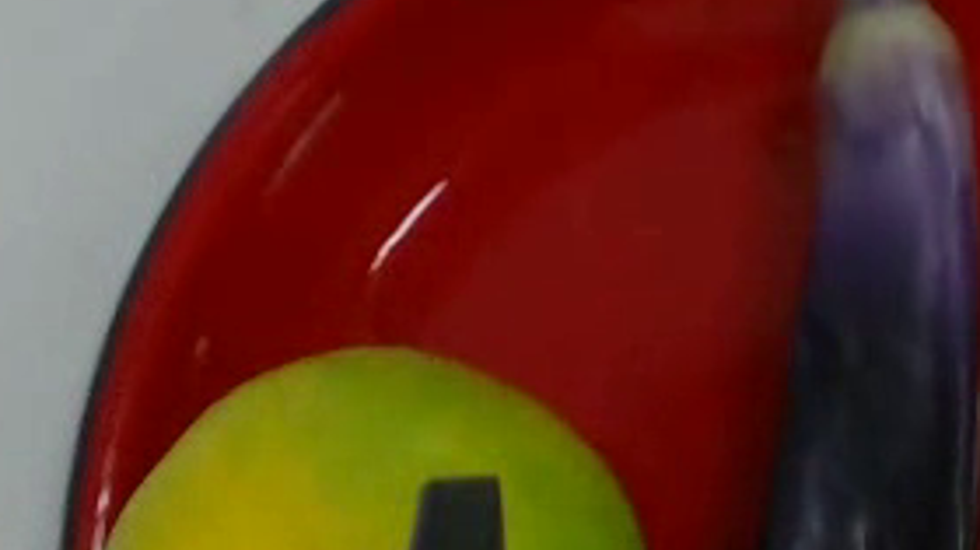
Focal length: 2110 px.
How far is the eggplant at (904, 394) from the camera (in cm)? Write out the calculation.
Actual span ~ 3.0 cm
Edge pixels: (790, 378), (977, 405)
Span in the image = sqrt((977 - 790)**2 + (405 - 378)**2) = 189 px
Distance = focal length * actual span / span in the image = 2110 * 3.0 / 189 = 33.5 cm
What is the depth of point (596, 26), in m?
0.375
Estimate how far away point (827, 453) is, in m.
0.332
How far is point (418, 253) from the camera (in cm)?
37.2
